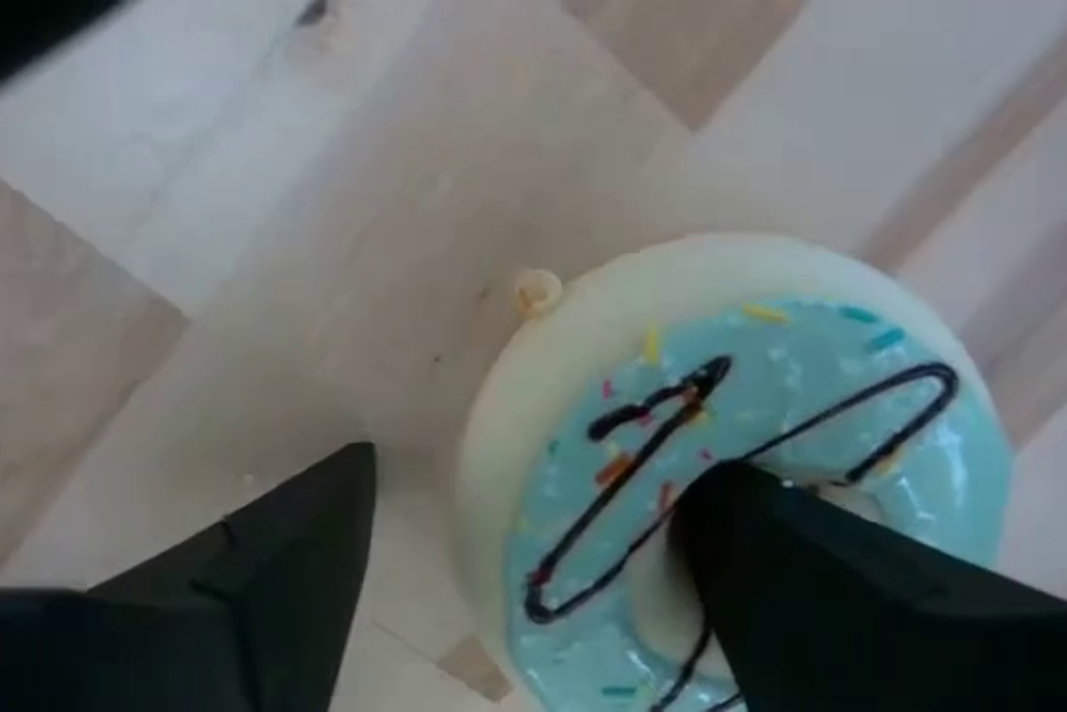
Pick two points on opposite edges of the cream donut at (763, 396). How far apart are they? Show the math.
Physical span ≈ 7.7 cm
Edges: (462, 536), (992, 407)
Span in pixels = √((992 - 462)² + (536 - 407)²) = 545 px
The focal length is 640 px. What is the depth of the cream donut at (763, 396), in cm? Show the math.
Depth = focal length · physical span / span in pixels = 640 · 7.7 / 545 = 9.0 cm
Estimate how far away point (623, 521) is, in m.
0.086
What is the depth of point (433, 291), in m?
0.103
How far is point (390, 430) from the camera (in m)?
0.108
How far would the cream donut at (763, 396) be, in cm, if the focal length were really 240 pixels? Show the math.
Depth = focal length · physical span / span in pixels = 240 · 7.7 / 545 = 3.4 cm
